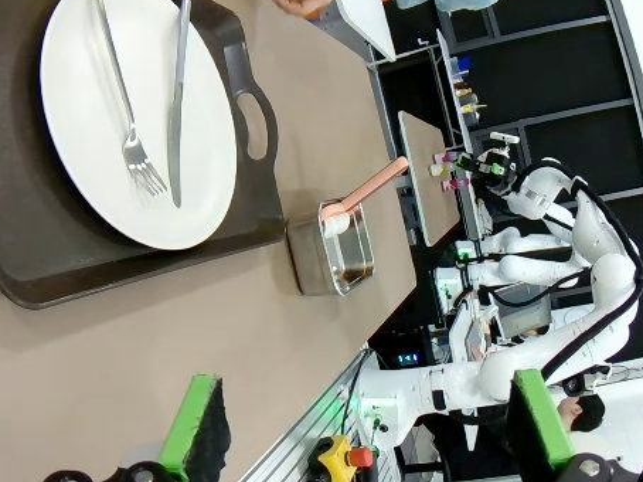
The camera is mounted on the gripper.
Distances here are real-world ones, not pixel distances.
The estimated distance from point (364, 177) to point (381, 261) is 0.17 metres.
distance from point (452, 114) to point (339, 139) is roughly 4.29 metres
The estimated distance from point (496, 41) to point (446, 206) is 2.83 metres.
